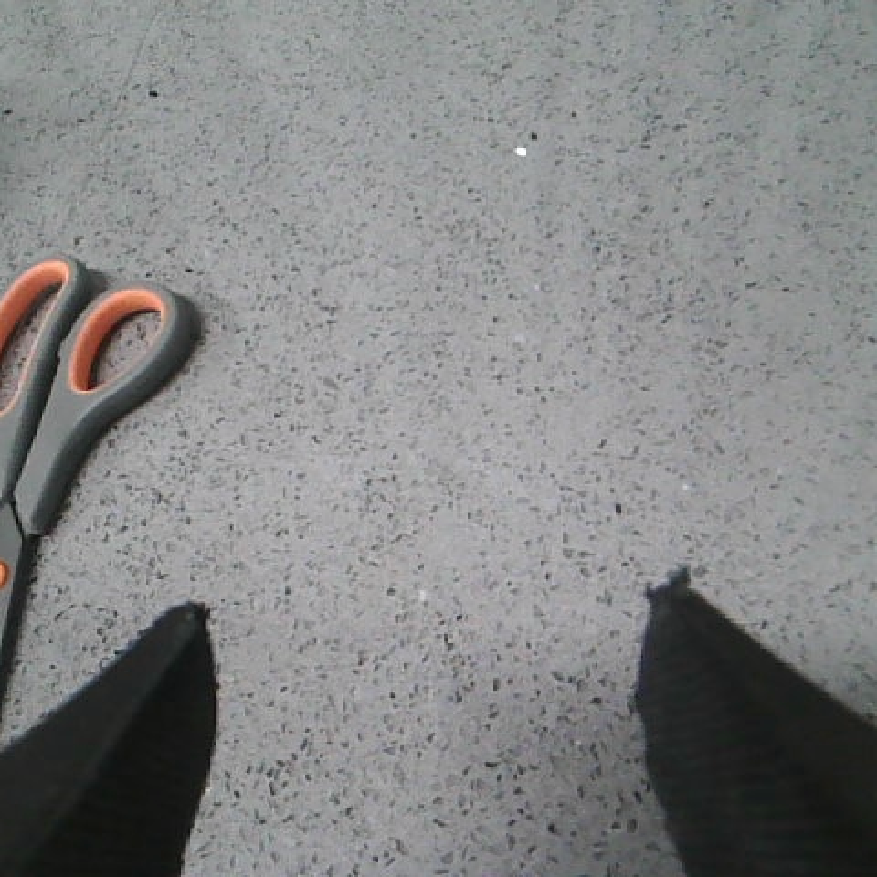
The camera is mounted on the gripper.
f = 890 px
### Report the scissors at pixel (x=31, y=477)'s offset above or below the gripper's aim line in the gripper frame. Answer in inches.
1.8 down

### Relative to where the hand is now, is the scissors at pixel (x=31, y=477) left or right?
left

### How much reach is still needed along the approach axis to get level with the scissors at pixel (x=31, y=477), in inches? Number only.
6.4

